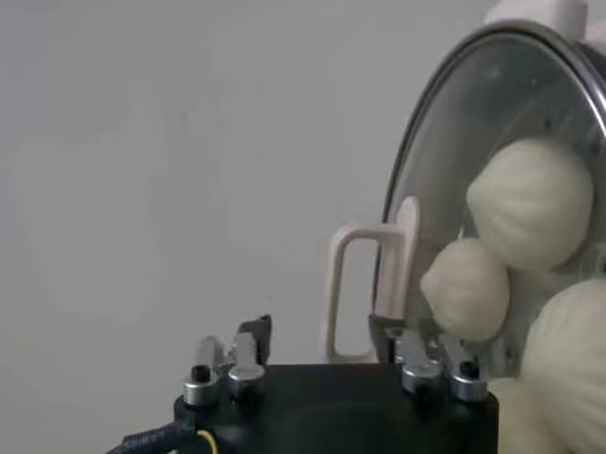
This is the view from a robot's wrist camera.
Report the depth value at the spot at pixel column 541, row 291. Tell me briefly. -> Depth: 25.2 cm.
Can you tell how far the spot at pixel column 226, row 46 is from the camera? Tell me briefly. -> Roughly 53.8 cm.
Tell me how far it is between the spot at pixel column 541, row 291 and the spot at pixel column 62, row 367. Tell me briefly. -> That's roughly 59.2 cm.
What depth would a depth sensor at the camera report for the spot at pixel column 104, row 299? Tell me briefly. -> The camera is 55.2 cm from the spot at pixel column 104, row 299.
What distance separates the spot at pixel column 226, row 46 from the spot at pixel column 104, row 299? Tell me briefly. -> 38.0 cm
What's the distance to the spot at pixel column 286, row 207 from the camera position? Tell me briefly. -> It's about 55.4 cm away.
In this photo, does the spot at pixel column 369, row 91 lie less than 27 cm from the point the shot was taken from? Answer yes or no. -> No
